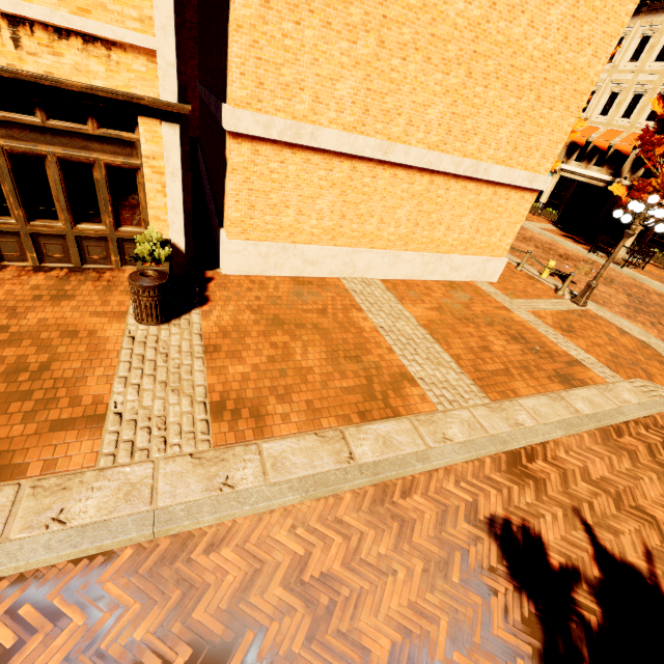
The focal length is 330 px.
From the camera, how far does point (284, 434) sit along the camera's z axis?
188 inches

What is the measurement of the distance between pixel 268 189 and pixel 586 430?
824 centimetres

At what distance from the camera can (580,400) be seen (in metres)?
6.91

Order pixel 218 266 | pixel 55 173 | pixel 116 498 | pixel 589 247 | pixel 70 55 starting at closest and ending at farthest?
pixel 116 498 < pixel 70 55 < pixel 55 173 < pixel 218 266 < pixel 589 247

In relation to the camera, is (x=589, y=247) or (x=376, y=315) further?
(x=589, y=247)

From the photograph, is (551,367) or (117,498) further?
(551,367)

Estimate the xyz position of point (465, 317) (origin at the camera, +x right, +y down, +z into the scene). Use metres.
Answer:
(3.63, -0.38, 9.03)

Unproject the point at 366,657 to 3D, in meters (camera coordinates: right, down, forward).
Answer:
(0.32, 3.03, 3.10)

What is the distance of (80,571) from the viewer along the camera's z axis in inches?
125

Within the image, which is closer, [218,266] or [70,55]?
[70,55]

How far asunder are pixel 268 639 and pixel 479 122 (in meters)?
10.5

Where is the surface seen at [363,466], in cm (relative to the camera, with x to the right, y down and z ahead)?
(44, 185, 457)

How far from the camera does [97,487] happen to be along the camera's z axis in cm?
368

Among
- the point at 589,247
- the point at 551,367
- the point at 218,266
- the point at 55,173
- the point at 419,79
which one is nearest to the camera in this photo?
the point at 55,173

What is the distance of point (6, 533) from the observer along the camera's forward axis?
3.18 metres

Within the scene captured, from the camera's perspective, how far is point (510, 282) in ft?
39.9

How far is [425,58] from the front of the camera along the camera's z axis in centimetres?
705

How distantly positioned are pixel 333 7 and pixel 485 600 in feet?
30.7

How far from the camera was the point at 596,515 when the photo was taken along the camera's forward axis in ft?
16.0

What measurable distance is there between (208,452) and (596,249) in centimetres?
2494

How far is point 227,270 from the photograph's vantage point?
8.23m

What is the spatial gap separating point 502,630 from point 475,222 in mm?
9625

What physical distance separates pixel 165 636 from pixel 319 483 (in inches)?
78.3
